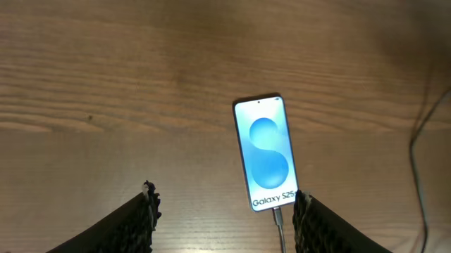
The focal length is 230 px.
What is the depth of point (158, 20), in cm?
30.7
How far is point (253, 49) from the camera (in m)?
0.332
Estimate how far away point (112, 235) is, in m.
0.068
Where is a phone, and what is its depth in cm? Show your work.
Pixel: (258, 111)
Endpoints: (241, 156), (291, 147)
Span in pixels = sqrt((291 - 241)^2 + (156 - 147)^2) = 51 px
Real span: about 7.5 cm
Depth = focal length * real span / span in pixels = 230 * 7.5 / 51 = 33.8 cm
